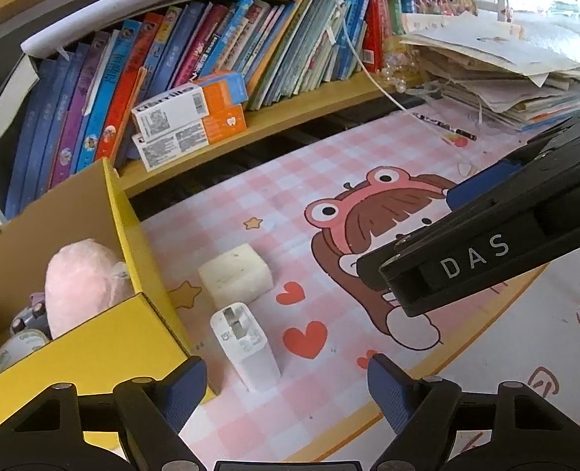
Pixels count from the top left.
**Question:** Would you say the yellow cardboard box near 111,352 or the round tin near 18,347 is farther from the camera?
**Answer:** the round tin

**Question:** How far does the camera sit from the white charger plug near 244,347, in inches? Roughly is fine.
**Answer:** 8 in

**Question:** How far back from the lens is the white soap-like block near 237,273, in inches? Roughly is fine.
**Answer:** 12 in

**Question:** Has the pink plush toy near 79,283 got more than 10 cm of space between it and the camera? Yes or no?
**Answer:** yes

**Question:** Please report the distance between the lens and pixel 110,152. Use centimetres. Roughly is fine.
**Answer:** 45 cm

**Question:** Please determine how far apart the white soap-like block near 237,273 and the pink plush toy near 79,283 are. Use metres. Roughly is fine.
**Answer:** 0.13 m

